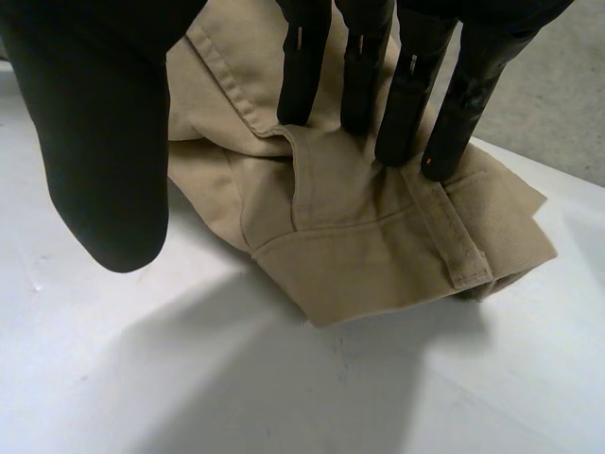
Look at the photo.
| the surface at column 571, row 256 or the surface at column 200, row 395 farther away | the surface at column 571, row 256 |
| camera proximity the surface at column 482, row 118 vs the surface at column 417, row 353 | the surface at column 417, row 353 |
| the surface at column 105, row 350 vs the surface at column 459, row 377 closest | the surface at column 105, row 350 |
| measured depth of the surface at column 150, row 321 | 5.3 inches |
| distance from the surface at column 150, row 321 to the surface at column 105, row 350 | 0.7 inches |
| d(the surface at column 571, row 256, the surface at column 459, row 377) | 7.6 inches |
